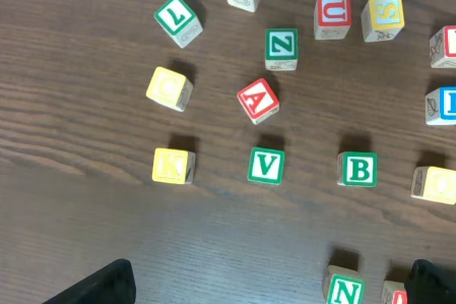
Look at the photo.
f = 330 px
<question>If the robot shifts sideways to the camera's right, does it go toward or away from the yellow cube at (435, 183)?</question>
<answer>toward</answer>
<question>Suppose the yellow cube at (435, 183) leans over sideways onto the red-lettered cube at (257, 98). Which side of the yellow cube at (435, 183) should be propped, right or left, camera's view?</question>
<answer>left</answer>
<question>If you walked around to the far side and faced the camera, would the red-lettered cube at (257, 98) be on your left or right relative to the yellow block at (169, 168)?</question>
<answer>left</answer>
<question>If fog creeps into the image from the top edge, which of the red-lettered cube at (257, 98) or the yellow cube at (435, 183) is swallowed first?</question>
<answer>the red-lettered cube</answer>
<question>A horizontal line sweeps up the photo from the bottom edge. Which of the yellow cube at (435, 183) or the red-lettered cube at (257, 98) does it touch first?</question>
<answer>the yellow cube</answer>
